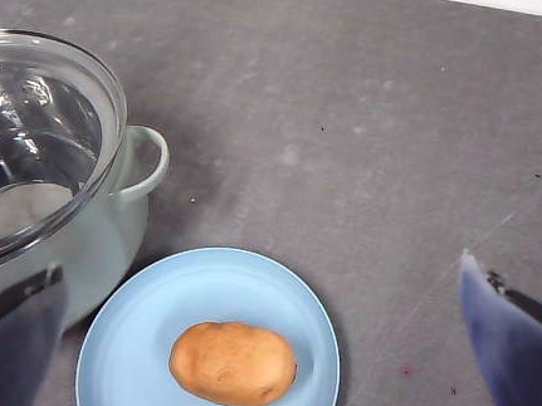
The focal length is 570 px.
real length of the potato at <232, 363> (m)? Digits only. 0.091
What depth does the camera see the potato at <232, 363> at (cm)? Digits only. 40.4
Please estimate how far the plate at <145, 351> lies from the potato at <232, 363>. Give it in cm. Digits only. 9.5
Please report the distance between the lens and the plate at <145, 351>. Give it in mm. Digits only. 462
